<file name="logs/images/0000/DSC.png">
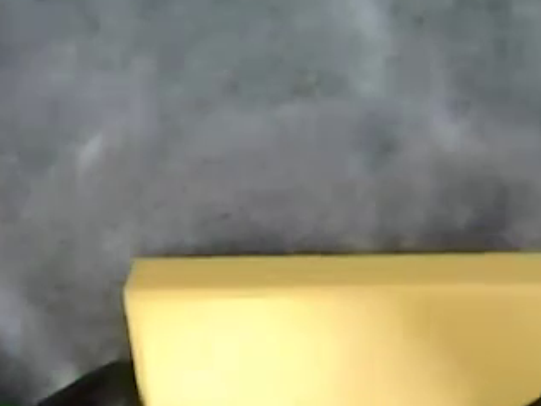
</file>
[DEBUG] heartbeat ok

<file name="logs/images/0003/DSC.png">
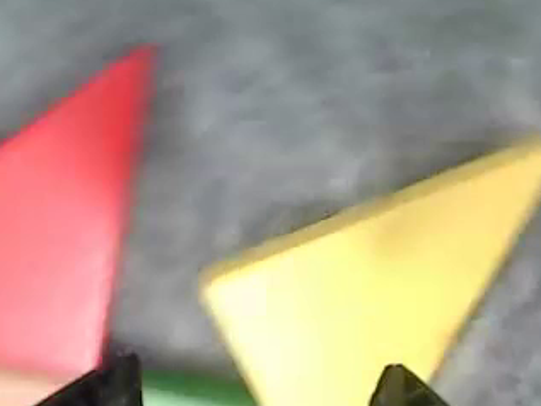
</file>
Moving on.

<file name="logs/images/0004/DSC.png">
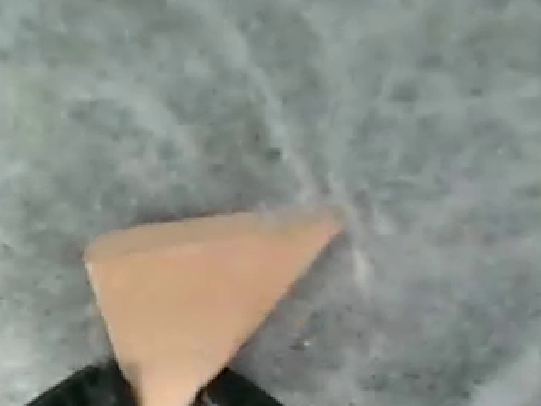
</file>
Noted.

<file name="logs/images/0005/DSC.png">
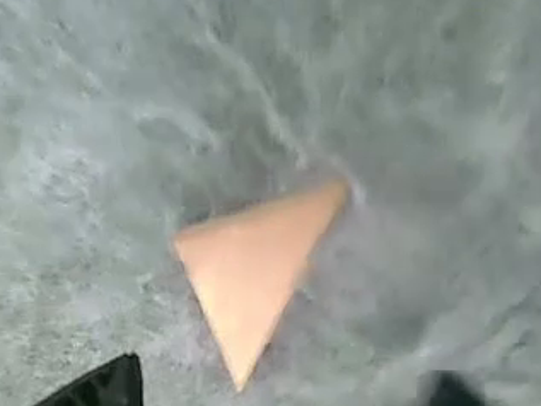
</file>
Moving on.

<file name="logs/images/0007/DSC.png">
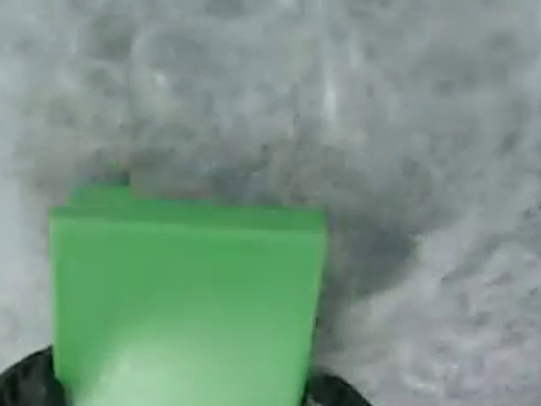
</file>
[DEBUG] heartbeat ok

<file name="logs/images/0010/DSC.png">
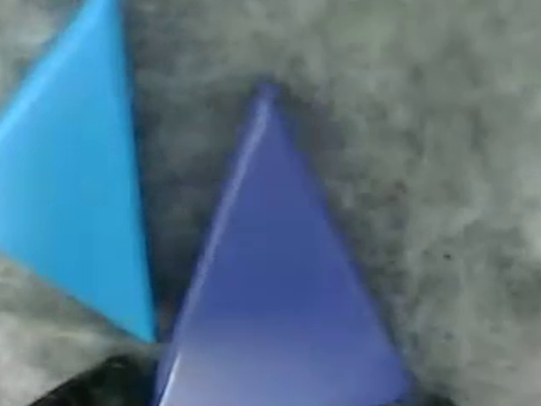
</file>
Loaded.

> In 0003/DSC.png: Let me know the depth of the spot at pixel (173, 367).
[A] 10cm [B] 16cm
B
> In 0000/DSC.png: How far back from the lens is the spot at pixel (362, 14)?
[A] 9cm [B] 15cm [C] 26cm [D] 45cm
A
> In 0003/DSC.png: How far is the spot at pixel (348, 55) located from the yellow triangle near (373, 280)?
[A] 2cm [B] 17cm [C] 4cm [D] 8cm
C
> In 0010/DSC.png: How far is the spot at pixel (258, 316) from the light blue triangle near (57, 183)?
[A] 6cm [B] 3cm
B
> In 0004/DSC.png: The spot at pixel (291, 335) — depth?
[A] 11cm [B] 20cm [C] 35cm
A
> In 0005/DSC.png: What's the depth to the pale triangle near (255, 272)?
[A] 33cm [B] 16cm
B
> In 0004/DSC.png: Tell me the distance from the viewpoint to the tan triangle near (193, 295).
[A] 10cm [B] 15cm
A
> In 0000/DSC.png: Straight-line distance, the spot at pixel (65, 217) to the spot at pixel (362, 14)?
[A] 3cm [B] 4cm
B
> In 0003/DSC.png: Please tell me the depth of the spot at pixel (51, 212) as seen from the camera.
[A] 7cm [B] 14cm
B
